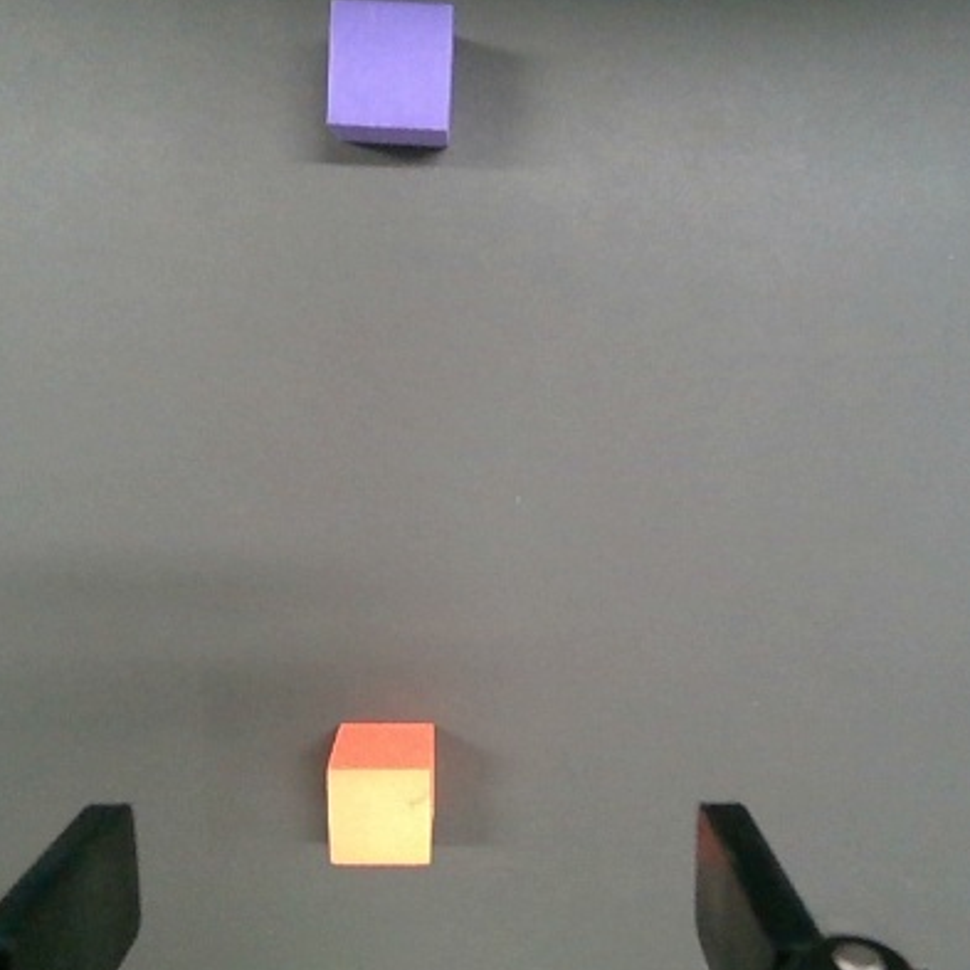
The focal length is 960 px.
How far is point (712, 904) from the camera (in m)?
0.14
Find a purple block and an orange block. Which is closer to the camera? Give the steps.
Purple block: at (391, 50), depth ≈ 47.8 cm
Orange block: at (381, 766), depth ≈ 56.5 cm
Comparison: 47.8 < 56.5
Closer to the camera: purple block
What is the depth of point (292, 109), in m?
0.54
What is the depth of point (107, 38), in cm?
52.9
